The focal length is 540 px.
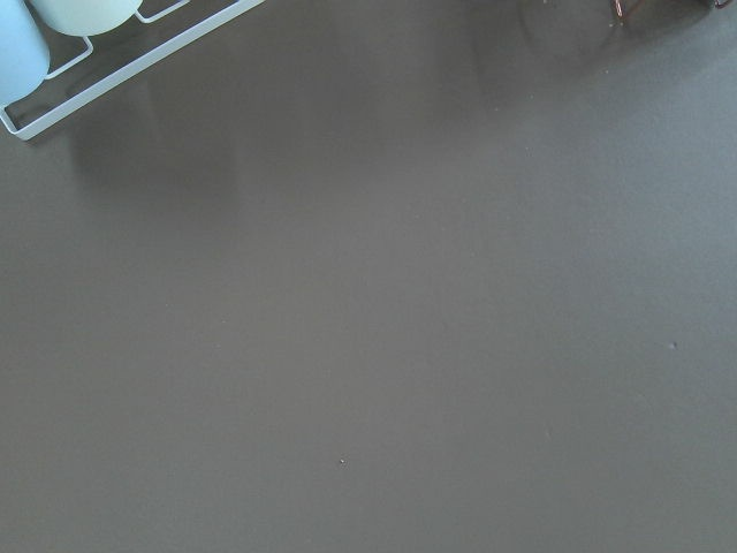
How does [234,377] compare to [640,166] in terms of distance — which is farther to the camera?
[640,166]

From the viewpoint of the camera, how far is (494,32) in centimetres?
43.7

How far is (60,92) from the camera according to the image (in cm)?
41.0

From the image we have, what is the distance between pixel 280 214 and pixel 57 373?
7.98 inches

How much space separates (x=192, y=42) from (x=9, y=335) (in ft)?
0.866

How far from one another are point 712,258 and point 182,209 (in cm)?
42.3

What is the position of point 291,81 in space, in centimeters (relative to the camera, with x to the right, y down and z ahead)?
(-6.1, -15.7, 42.5)

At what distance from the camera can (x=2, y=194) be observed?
404 mm

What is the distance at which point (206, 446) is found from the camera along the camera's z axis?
398 millimetres

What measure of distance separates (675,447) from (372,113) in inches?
13.96

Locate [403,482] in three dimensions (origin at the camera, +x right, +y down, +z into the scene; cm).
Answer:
(2.6, 15.3, 40.4)

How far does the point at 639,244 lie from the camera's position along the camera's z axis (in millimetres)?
429

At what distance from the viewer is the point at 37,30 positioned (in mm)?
330

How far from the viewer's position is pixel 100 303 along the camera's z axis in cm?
40.2

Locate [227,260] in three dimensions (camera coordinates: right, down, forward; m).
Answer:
(-0.108, -0.014, 0.410)

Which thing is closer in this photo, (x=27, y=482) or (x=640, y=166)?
(x=27, y=482)

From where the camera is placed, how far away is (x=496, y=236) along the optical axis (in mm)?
422

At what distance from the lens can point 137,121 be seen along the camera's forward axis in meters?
0.415

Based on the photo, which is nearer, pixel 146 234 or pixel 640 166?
pixel 146 234

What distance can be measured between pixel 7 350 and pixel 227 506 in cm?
19.9

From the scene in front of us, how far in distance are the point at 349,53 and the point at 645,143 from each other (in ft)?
0.825
